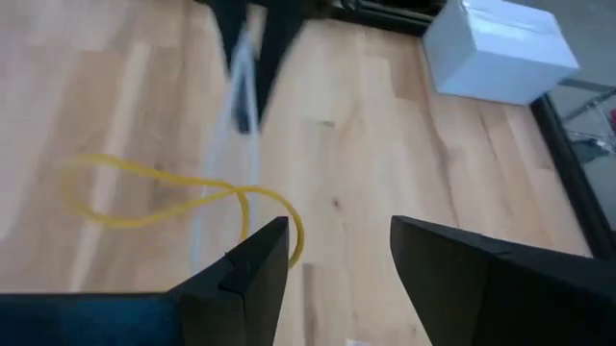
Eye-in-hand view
**Question:** Tell me whether the white box at pixel (501, 58) sits left of the fingers. Answer yes or no.
**Answer:** no

**Question:** To get the white box at pixel (501, 58) straight ahead of the gripper, up or down in its camera view?
**Answer:** up

